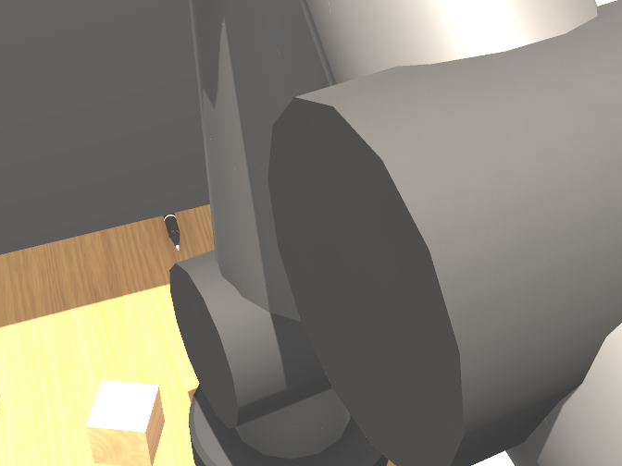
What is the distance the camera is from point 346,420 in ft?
2.451

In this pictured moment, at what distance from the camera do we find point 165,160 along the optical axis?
2.603 ft

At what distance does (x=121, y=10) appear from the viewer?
27.69 inches

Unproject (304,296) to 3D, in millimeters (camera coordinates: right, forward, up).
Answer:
(-2, 336, -20)

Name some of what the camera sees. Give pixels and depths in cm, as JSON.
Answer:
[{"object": "block", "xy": [126, 423], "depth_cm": 74.5}]

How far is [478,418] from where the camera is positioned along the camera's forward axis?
10.23 inches

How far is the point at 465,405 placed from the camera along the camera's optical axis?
0.839 ft

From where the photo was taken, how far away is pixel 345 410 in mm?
737

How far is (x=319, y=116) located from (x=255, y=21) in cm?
24.4

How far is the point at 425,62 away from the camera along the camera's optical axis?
0.295m

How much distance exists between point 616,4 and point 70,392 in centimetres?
59.8

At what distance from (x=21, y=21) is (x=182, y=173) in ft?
0.574

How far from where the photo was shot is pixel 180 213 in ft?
3.186

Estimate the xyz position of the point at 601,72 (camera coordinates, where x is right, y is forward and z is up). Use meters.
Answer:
(0.074, 0.279, 0.041)
